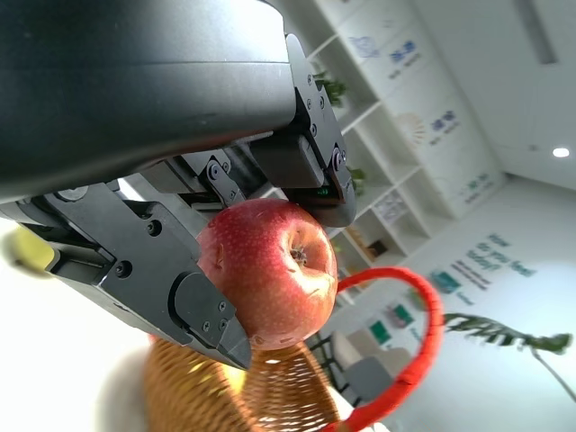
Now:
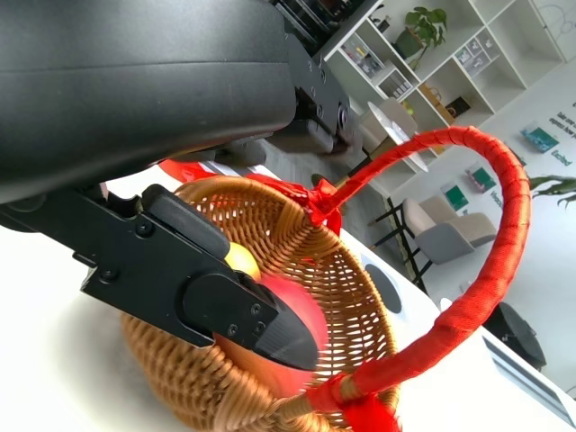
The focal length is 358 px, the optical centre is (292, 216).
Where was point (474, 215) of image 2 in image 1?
[397, 350]
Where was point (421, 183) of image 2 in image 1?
[348, 316]
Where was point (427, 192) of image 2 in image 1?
[354, 325]
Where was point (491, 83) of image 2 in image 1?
[403, 231]
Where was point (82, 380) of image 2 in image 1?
out of view
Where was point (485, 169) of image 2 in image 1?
[404, 306]
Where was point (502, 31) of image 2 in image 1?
[408, 192]
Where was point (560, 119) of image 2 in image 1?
[459, 265]
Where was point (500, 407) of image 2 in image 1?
out of view
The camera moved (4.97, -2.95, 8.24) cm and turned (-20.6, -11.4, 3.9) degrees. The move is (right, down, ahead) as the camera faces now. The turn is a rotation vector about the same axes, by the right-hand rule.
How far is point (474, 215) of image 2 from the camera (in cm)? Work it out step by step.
In image 1: (397, 350)
Lens distortion: small
Corrected for the turn = (397, 350) rotated by (20.6, 11.4, -3.9) degrees = (476, 210)
Disparity in y = 210 - 215 = -5 px, too small to triangulate
Depth by eye ≈ 265.6 cm
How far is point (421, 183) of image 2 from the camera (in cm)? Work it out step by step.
In image 1: (348, 316)
Lens distortion: small
Corrected for the turn = (348, 316) rotated by (20.6, 11.4, -3.9) degrees = (424, 180)
Disparity in x = 424 - 421 = 3 px, too small to triangulate
Depth by eye ≈ 374.8 cm
